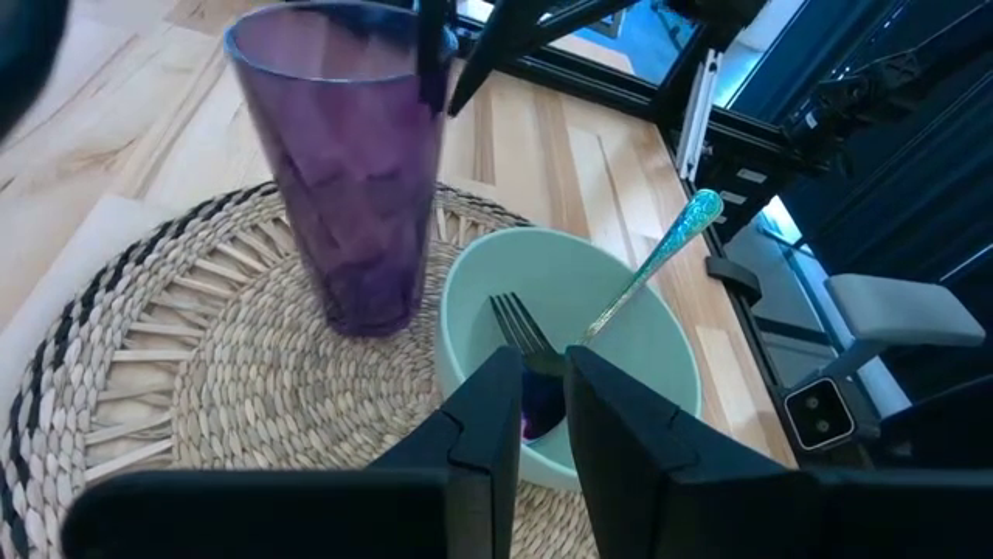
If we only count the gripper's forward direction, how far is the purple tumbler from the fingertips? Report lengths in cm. 11.8 cm
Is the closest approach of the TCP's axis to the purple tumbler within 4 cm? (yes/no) No
